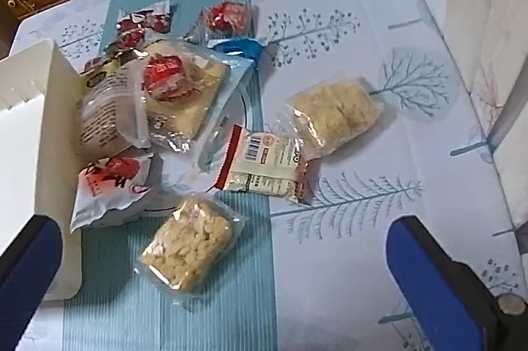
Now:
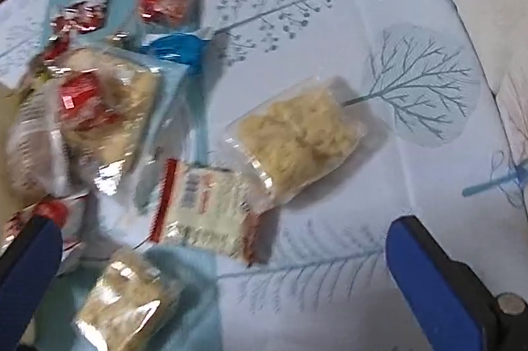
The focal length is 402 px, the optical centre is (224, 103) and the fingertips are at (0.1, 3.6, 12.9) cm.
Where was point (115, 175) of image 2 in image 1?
[183, 139]
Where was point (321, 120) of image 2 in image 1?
[353, 98]
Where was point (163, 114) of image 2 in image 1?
[230, 94]
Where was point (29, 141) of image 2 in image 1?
[114, 103]
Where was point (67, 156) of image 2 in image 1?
[147, 118]
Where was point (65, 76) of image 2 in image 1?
[150, 57]
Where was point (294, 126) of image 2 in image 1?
[335, 100]
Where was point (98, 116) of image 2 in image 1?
[179, 89]
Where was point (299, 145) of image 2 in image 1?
[340, 113]
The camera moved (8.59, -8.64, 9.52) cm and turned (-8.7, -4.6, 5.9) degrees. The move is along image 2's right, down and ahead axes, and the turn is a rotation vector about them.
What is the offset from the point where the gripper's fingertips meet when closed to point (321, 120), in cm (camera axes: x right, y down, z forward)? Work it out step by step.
Same point in image 1: (353, 98)
Lens distortion: small
Corrected for the turn = (353, 98) rotated by (8.7, 4.6, -5.9) degrees = (388, 20)
Parallax in y = 20 − 120 = -100 px
Pixels from centre = 20 − 103 = -83 px
Depth = (focal length × move down − pixels from centre × move ahead) / parallax = (402 × (-8.64) − (-83) × 9.52) / (-100) = (-3473.28 − (-790.16)) / (-100) = -2683.12 / (-100) = 26.8 cm
Right of the camera = (x − centre x) × depth / focal length = (321 − 224) × 26.8 / 402 = 6.5 cm
Down from the camera = (y − centre y) × depth / focal length = (120 − 103) × 26.8 / 402 = 1.1 cm
Offset = (right, down, depth) − fingertips = (6.5, 1.1, 26.8) − (0.1, 3.6, 12.9) = (6.4, -2.5, 13.9) cm
Between the fingers? no
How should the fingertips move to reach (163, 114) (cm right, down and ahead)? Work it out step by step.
Same point in image 1: (230, 94)
Lens distortion: small
Corrected for the turn = (230, 94) rotated by (8.7, 4.6, -5.9) degrees = (259, 30)
Parallax in x = 259 − 163 = 96 px
Pixels from centre = 259 − 224 = 35 px
Depth = (focal length × move right − pixels from centre × move ahead) / parallax = (402 × 8.59 − 35 × 9.52) / 96 = (3453.18 − 333.2) / 96 = 3119.98 / 96 = 32.5 cm
Right of the camera = (x − centre x) × depth / focal length = (163 − 224) × 32.5 / 402 = -4.9 cm
Down from the camera = (y − centre y) × depth / focal length = (114 − 103) × 32.5 / 402 = 0.9 cm
Offset = (right, down, depth) − fingertips = (-4.9, 0.9, 32.5) − (0.1, 3.6, 12.9) = (-5.0, -2.7, 19.6) cm
Between the fingers? no
